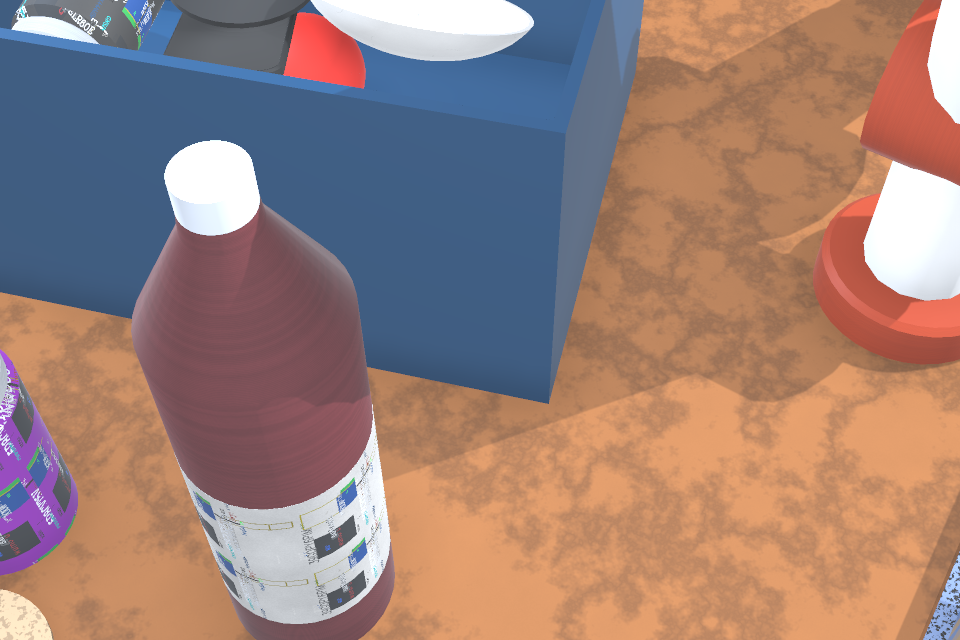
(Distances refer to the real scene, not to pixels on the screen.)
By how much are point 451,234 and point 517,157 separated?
2.83 inches

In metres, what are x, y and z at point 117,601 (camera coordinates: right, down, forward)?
(-0.193, 0.150, 0.666)

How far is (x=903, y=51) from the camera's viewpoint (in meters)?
0.636

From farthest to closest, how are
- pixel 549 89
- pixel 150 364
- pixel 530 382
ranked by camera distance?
pixel 549 89 → pixel 530 382 → pixel 150 364

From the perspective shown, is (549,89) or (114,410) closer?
(114,410)

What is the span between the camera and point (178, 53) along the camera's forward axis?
0.767 metres

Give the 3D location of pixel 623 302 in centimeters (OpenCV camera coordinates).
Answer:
(9.0, -1.1, 78.6)

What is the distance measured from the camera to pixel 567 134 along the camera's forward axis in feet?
1.879

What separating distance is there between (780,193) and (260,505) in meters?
0.464

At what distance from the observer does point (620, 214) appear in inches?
32.73

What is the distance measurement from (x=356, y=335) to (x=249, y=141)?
17.8 cm

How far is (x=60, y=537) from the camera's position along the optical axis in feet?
2.226

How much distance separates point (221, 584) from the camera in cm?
67.1

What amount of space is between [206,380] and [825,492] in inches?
15.32

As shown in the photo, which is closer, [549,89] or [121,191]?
[121,191]

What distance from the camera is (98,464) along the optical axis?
717 millimetres

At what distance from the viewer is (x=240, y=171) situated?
0.426 meters
